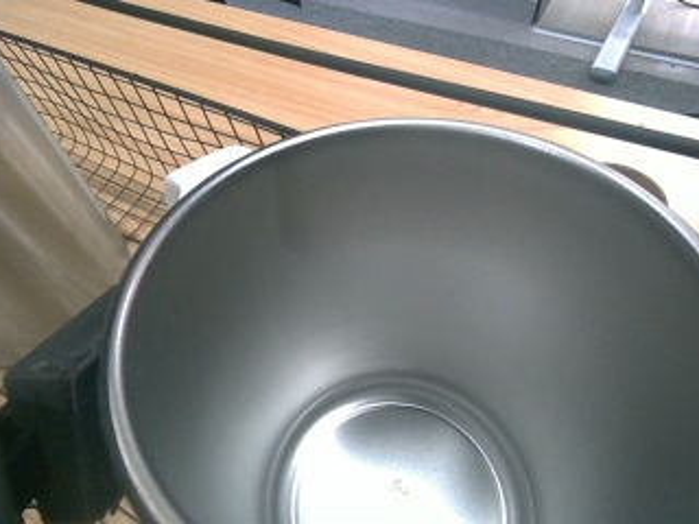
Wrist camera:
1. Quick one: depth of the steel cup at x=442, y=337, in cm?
11.4
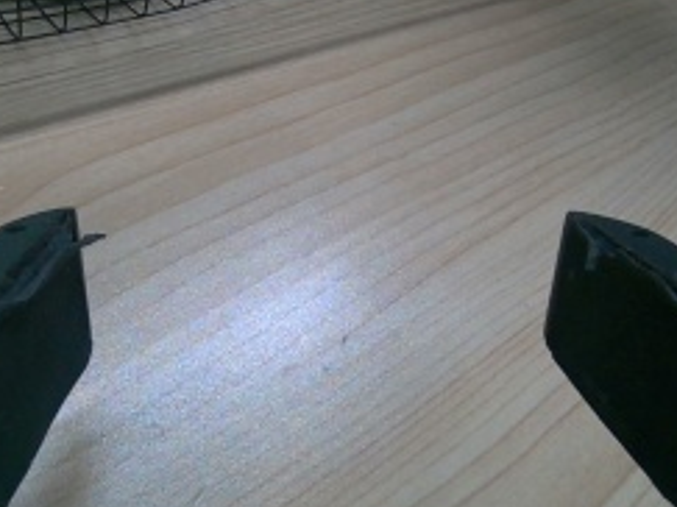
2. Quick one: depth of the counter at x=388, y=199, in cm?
18.2
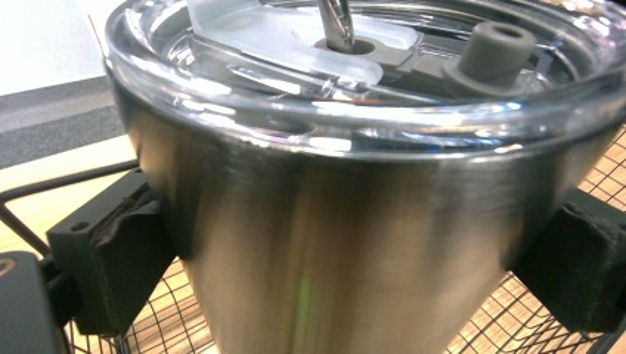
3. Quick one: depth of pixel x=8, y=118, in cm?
130.3
